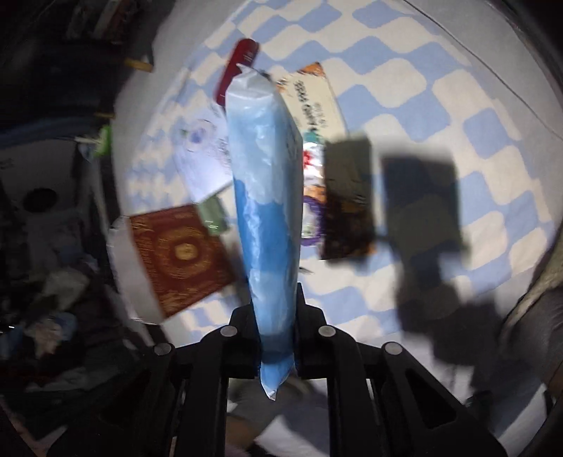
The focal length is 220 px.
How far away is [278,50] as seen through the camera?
22.2cm

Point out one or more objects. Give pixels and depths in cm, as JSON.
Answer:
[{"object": "blue plastic-wrapped pack", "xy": [262, 218], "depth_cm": 5.7}]

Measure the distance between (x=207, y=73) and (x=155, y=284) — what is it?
361 mm

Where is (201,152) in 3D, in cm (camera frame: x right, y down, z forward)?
(-11.7, -13.3, 30.7)

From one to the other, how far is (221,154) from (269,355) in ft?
0.95

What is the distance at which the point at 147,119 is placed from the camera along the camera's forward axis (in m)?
0.43

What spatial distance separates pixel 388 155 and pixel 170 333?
0.72 m

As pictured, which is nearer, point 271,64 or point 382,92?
point 382,92

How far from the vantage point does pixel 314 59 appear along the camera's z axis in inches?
8.02

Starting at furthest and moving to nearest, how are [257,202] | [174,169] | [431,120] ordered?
[174,169]
[431,120]
[257,202]

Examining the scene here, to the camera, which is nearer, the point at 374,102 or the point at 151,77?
the point at 374,102

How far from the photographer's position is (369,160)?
21.0 cm

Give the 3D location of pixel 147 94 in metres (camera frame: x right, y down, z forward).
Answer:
(-0.344, -0.382, 0.414)

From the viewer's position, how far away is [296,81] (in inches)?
8.73

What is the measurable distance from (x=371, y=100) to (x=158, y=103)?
1.525ft

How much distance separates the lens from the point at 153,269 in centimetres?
24.8

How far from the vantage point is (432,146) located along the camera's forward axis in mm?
169

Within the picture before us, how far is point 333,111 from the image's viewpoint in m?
0.21
